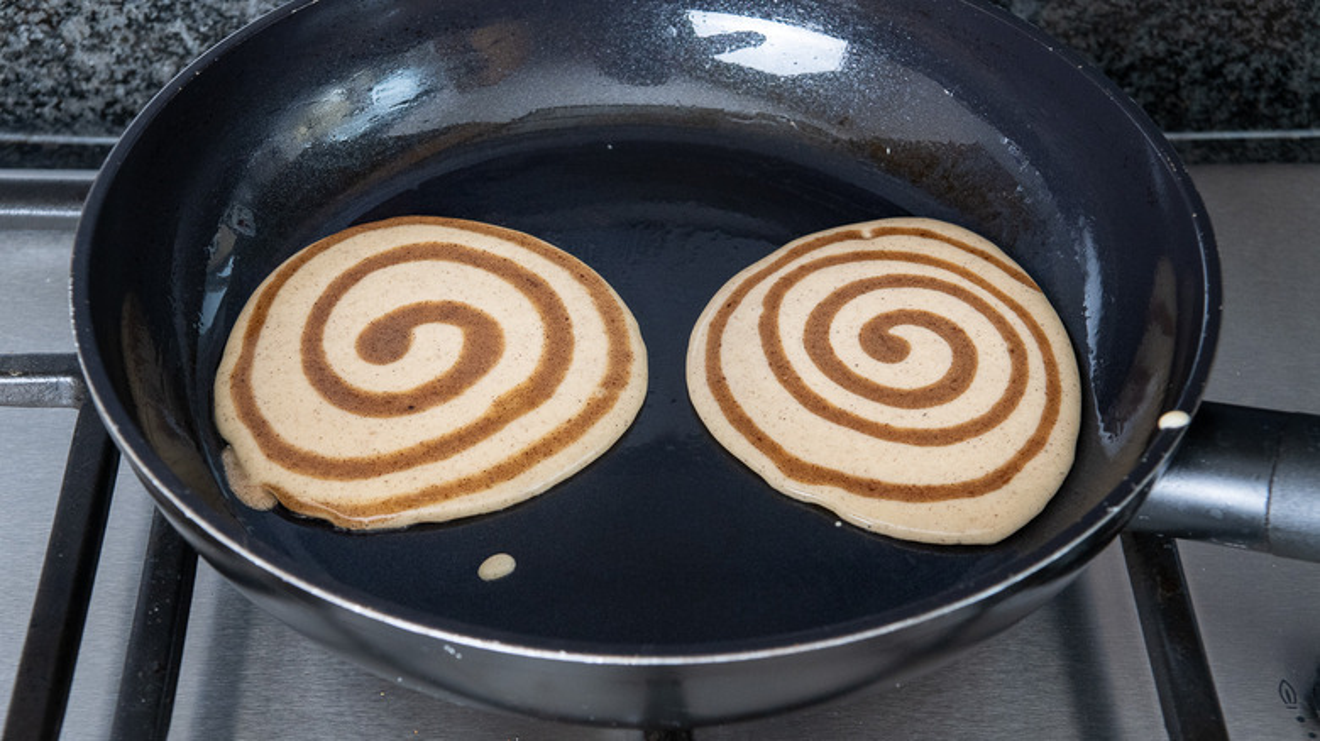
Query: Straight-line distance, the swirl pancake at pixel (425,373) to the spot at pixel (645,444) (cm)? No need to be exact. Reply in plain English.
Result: ~6 centimeters
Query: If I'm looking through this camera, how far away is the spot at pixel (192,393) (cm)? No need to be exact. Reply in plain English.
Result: It's 43 centimeters away.
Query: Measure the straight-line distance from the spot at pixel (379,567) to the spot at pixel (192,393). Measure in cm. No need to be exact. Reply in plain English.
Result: Approximately 7 centimeters.
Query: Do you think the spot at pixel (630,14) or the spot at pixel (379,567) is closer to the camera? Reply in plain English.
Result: The closer one is the spot at pixel (379,567).
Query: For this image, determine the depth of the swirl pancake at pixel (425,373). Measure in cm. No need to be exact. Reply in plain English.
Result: I'd say 44 centimeters.
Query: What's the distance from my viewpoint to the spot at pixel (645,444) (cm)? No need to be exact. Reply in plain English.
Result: About 43 centimeters from the camera.
